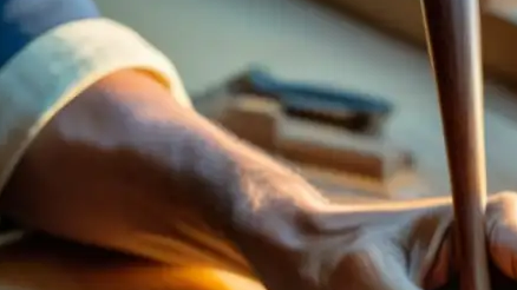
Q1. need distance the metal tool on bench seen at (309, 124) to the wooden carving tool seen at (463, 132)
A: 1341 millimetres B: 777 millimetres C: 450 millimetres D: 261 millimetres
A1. D: 261 millimetres

